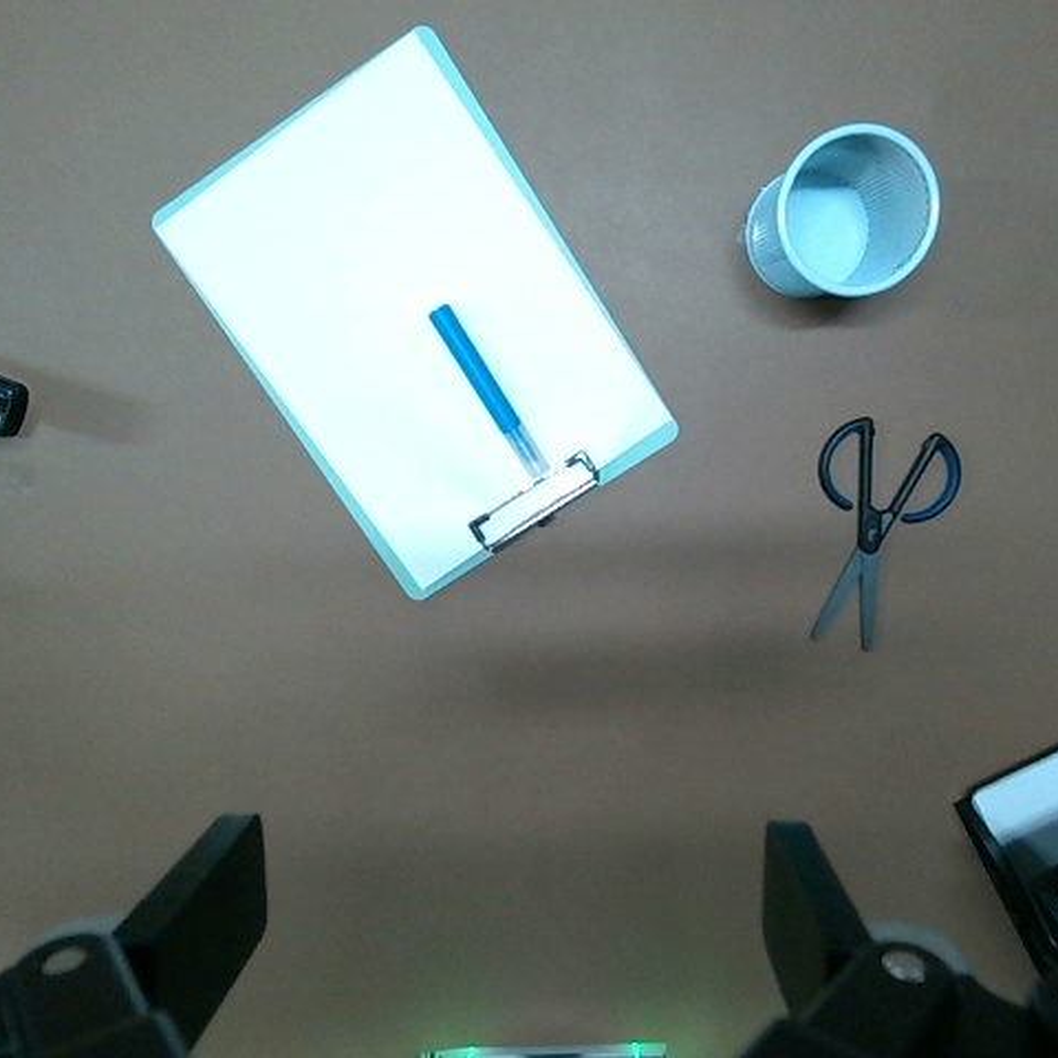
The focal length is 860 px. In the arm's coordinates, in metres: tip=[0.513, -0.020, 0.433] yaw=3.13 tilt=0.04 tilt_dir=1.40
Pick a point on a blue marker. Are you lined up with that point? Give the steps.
Blue marker: at (444, 318)
Spot straight below the gripper: (560, 522)
Offset right in the picture: about -0.075 m
Offset up in the picture: about 0.138 m
Picture right, in the arm's axes = (cos(yaw), sin(yaw)) = (cos(3.13), sin(3.13)) = (-1.000, 0.012)
Picture up, in the arm's axes = (-sin(yaw), cos(yaw)) = (-0.012, -1.000)
Move = offset right * picture right + offset up * picture up = -0.075 * (-1.000, 0.012) + 0.138 * (-0.012, -1.000) = (0.073, -0.139) m
Target = tip + move = (0.513, -0.020) + (0.073, -0.139) = (0.586, -0.159) m
Length of the move = sqrt(0.073^2 + (-0.139)^2) = 0.157 m
Lined up (within 0.02 m)? 0.157 >= 0.02, so no
